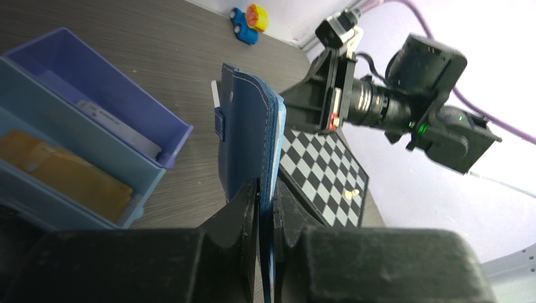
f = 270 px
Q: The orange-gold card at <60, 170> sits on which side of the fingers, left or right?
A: Left
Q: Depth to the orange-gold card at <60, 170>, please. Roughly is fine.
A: Roughly 27 centimeters
